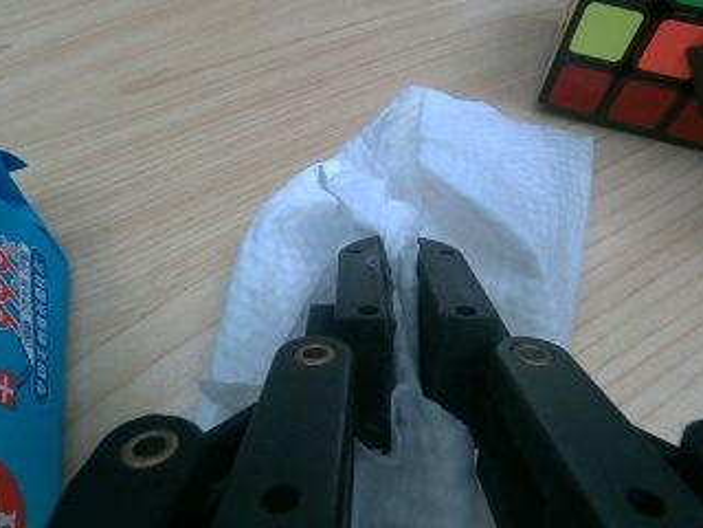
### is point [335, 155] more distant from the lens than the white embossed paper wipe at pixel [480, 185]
yes

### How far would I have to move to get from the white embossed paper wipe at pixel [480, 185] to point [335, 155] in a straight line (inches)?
They're about 1.9 in apart.

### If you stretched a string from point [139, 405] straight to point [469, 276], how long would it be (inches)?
roughly 3.3 in

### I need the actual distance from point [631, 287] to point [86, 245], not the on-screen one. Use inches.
Around 6.0 in, point to point.

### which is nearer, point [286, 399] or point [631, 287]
Point [286, 399], I think.

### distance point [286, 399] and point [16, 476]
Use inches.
My estimate is 2.4 in.

